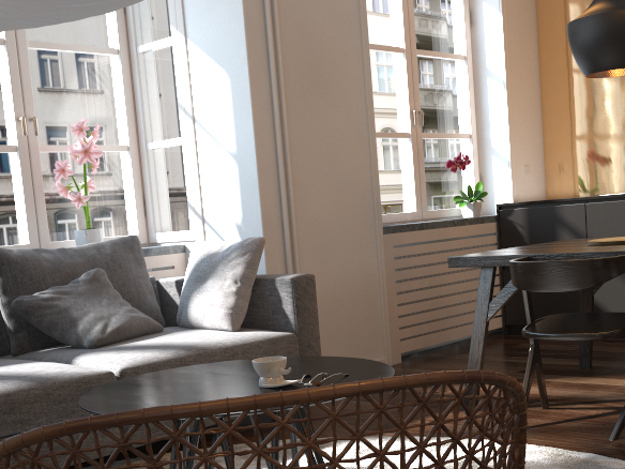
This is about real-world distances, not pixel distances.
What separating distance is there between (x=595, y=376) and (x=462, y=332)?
1460 mm

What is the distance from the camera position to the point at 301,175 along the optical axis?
5041mm

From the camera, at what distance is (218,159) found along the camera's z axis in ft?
16.4

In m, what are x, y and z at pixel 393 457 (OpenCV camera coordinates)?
(0.29, 0.81, 3.36)

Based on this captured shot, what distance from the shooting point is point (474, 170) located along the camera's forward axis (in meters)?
6.64

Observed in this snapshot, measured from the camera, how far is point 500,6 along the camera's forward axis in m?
6.52

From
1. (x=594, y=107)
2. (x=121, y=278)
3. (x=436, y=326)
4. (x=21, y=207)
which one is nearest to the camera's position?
(x=121, y=278)

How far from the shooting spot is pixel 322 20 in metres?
5.22

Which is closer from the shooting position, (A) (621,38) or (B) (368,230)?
(A) (621,38)

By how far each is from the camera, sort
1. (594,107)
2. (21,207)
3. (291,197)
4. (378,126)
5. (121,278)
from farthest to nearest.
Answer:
(378,126) → (21,207) → (594,107) → (291,197) → (121,278)

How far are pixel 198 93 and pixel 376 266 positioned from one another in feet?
4.54

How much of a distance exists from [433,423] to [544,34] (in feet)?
20.2

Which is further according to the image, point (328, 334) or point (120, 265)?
point (328, 334)

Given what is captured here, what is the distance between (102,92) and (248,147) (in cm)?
5025

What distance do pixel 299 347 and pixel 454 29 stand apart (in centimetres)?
2529

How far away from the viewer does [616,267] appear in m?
3.43

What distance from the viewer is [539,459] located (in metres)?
3.17

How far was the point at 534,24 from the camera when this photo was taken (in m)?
6.84

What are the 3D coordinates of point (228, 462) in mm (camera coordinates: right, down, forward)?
(-212, 573, 2350)

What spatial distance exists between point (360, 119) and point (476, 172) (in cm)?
154

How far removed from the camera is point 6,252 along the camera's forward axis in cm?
419

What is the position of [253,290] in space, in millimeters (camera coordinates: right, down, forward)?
(-271, 258, 4320)
